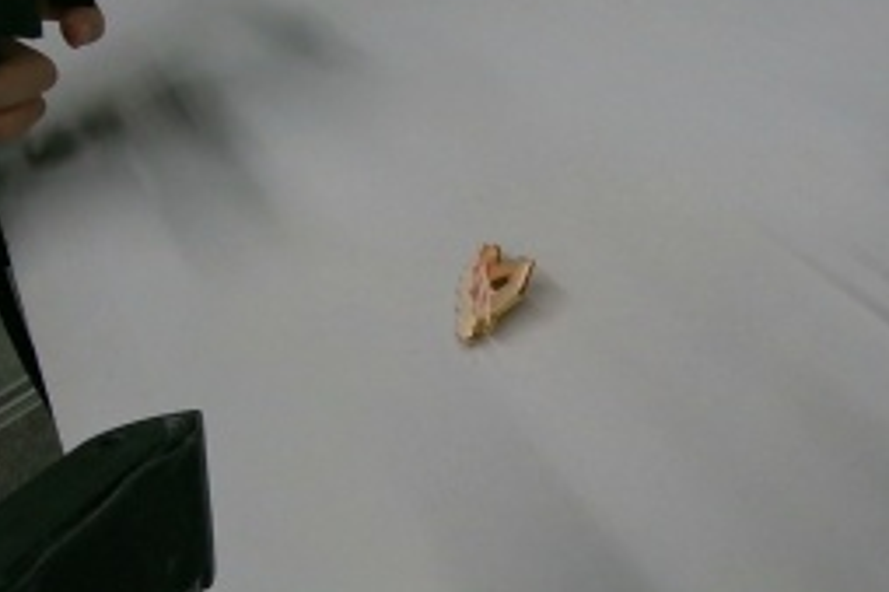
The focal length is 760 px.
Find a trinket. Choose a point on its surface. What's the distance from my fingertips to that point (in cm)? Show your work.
Where the fingertips would meet: pixel (555, 436), depth ≈ 11.2 cm
Trinket: pixel (491, 288), depth ≈ 24.6 cm
Forward = object depth - fingertip depth = 24.6 - 11.2 = 13.4 cm
Right of the fingertips ≈ -1.0 cm
Down from the fingertips ≈ -3.8 cm
Straight-line distance = sqrt(forward^2 + right^2 + down^2) = sqrt(13.4^2 + (-1.0)^2 + (-3.8)^2) = 14.0 cm
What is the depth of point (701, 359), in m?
0.219
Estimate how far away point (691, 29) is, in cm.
30.0
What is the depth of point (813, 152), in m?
0.248
